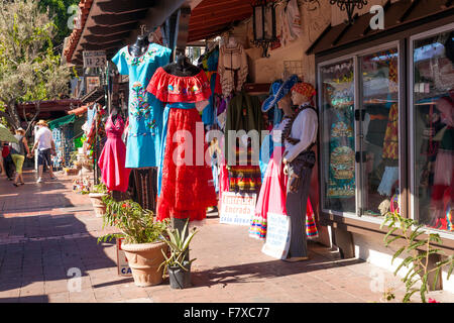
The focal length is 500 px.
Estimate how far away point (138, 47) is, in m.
5.488
